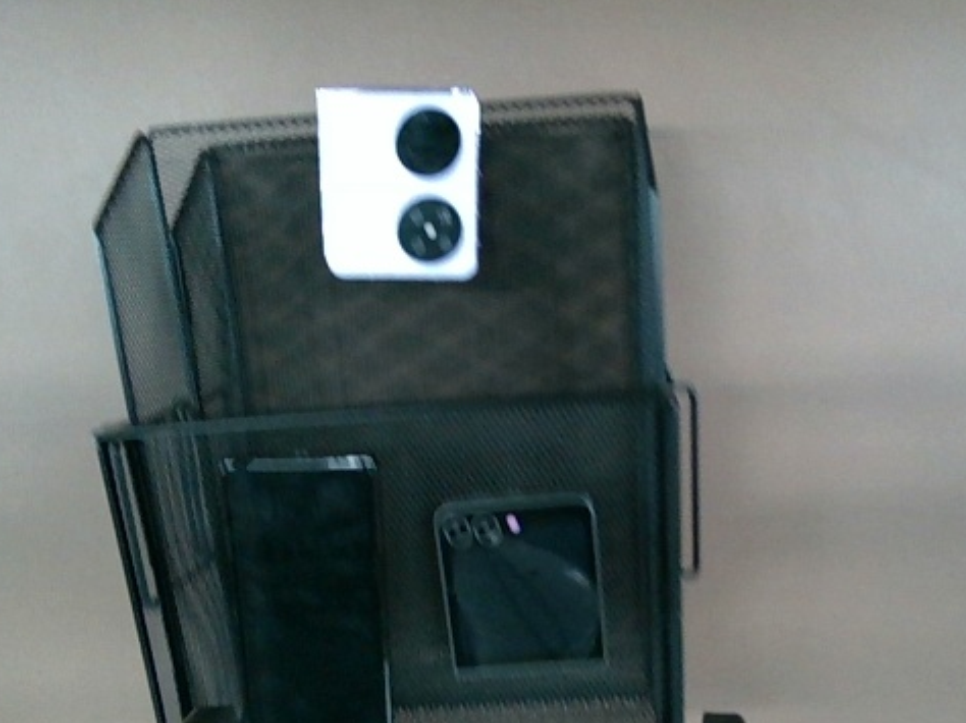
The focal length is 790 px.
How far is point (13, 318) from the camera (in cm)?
47.5
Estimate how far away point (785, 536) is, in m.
0.500
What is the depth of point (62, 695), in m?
0.535
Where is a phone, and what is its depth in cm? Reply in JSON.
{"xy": [304, 514], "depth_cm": 40.3}
